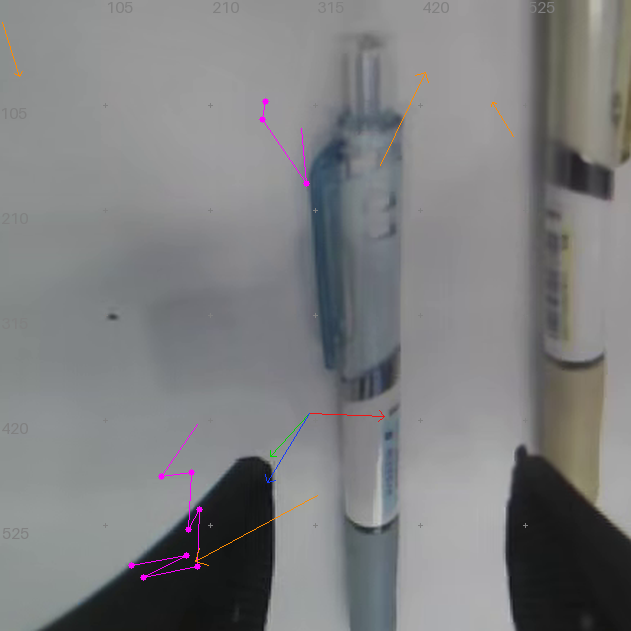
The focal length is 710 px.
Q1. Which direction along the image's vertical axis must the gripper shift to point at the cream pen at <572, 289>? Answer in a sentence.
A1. Shift up.

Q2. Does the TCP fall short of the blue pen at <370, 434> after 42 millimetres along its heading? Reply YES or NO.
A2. NO

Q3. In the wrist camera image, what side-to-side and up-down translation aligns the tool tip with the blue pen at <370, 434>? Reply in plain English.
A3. 4 millimetres left and 2 millimetres up to line up with the blue pen at <370, 434>.

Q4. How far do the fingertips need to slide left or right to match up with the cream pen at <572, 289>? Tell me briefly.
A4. Estimate: 32 millimetres right.

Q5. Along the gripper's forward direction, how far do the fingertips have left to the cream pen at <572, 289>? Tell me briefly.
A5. Looks like 19 millimetres.

